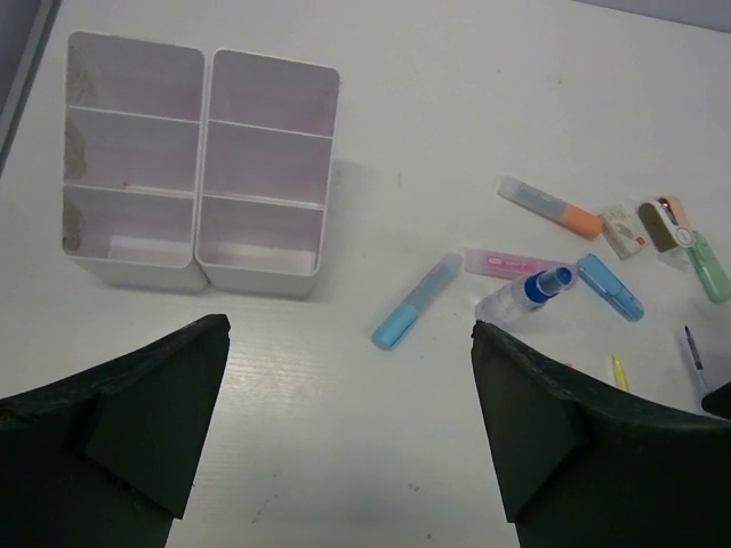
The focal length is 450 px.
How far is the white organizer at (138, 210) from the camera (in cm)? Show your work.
True span ≈ 19.3 cm
Opposite edges: (65, 154), (328, 181)
Span in pixels = √((328 − 65)² + (181 − 154)²) = 264 px
Distance = focal length × true span / span in pixels = 450 × 19.3 / 264 = 32.9 cm
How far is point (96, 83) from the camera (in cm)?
34.0
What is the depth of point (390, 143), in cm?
48.2
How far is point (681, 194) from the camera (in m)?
0.533
